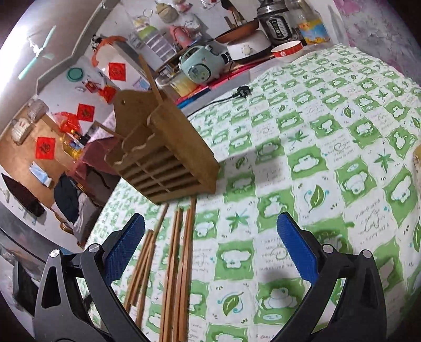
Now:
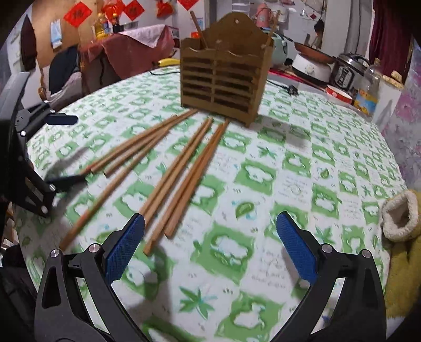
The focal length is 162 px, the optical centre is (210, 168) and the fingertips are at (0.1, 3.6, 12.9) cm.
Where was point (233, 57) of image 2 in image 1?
[142, 151]
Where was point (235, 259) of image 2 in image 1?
out of view
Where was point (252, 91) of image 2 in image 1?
[184, 165]
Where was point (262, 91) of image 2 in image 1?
[198, 151]
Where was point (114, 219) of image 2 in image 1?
[151, 335]
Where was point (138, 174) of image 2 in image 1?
[150, 298]
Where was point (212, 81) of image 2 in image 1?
[152, 177]
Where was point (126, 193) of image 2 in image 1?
[149, 315]
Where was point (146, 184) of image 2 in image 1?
[157, 305]
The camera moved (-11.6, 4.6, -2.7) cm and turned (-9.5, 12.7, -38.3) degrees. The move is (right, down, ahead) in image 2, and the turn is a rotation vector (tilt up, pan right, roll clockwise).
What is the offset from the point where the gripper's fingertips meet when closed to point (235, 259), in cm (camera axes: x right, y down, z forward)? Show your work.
Same point in image 1: out of view, so can't triangulate
Depth by eye ≈ 11.5 cm
Right of the camera ≈ 2.0 cm
Down from the camera ≈ 7.3 cm
Offset = (right, down, depth) − fingertips = (2.0, 7.3, 11.5) − (0.1, 3.6, 12.9) = (1.9, 3.7, -1.4) cm
Between the fingers? no
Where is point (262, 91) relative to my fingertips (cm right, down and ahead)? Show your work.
Same point in image 1: (198, 151)
Lens distortion: too large to triangulate
Depth by eye ≈ 24.8 cm
Right of the camera ≈ 8.9 cm
Down from the camera ≈ -13.3 cm
Offset = (right, down, depth) − fingertips = (8.9, -13.3, 24.8) − (0.1, 3.6, 12.9) = (8.8, -16.9, 11.9) cm
Between the fingers? no
